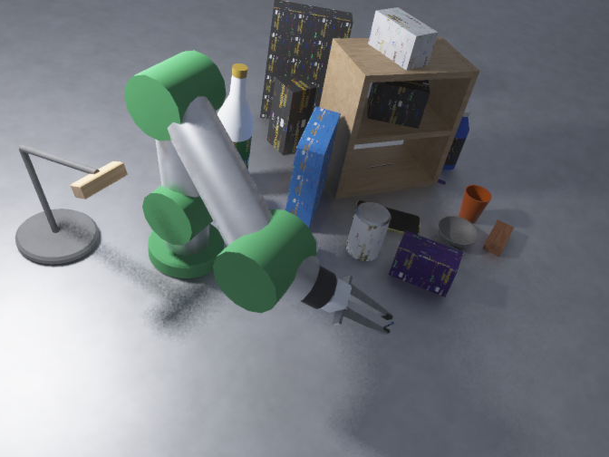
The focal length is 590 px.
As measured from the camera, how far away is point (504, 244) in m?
1.334

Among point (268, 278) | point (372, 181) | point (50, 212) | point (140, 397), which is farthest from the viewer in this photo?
point (372, 181)

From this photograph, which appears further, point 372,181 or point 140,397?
point 372,181

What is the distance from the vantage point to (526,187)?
5.152 ft

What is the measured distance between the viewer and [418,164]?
5.048ft

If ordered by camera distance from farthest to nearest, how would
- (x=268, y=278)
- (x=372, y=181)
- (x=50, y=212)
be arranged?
(x=372, y=181) > (x=50, y=212) > (x=268, y=278)

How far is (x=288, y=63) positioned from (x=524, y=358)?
897 millimetres

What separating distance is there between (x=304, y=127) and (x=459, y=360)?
692 mm

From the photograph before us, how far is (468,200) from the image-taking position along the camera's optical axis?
1371mm

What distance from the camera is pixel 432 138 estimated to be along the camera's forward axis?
1.468 meters

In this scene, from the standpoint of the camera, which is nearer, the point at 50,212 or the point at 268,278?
the point at 268,278

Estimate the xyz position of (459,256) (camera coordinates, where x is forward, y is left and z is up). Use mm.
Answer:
(1199, -318, -57)

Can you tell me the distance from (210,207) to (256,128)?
70.4 centimetres

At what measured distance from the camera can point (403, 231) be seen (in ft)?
4.399

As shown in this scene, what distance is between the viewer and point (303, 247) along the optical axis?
2.925 ft

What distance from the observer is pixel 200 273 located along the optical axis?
3.770 ft

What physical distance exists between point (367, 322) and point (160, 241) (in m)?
0.442

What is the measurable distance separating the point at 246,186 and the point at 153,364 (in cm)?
34.7

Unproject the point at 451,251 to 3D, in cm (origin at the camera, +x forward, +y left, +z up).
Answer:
(120.6, -30.3, -4.7)

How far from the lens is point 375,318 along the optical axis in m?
1.147

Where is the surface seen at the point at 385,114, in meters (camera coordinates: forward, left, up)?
(1.356, -0.187, 0.261)

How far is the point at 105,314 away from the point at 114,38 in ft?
3.458
